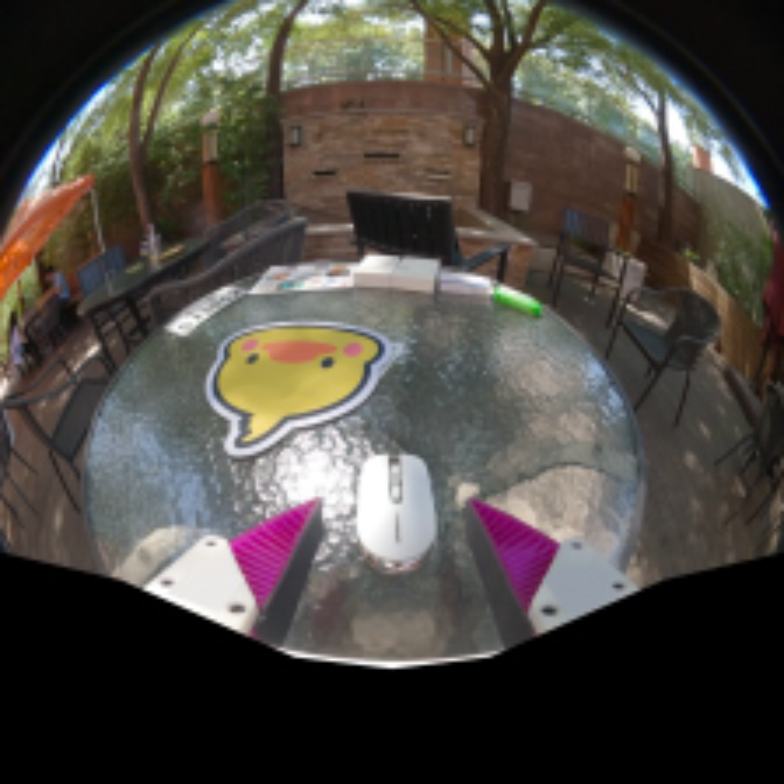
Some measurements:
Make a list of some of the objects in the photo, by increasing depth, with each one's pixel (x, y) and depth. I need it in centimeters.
white computer mouse: [397, 526]; 19.8 cm
yellow duck mouse pad: [271, 379]; 34.5 cm
green marker: [505, 295]; 51.0 cm
white box: [411, 274]; 53.3 cm
white box: [372, 271]; 53.8 cm
wicker chair: [285, 243]; 85.0 cm
black metal bench: [390, 222]; 101.0 cm
wicker chair: [586, 246]; 314.0 cm
white box: [519, 190]; 341.7 cm

